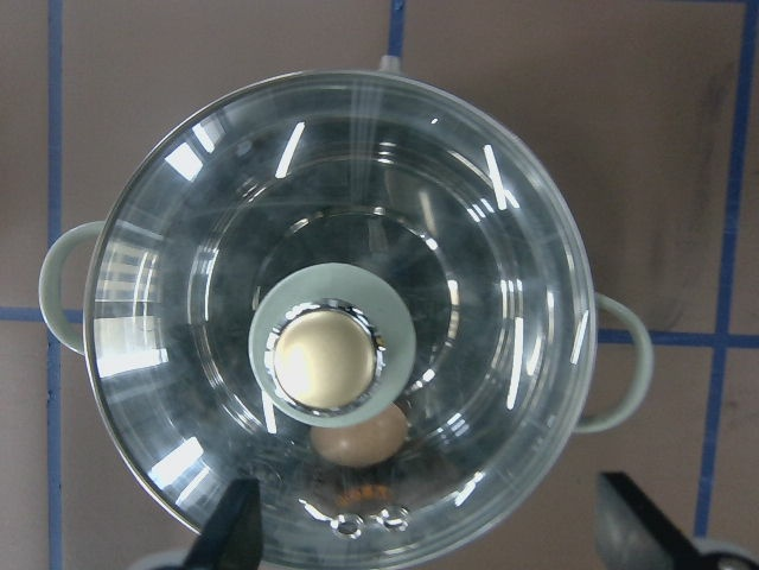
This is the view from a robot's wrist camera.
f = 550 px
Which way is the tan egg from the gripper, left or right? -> left
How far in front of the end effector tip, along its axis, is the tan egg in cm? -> That'd be 15.8 centimeters.
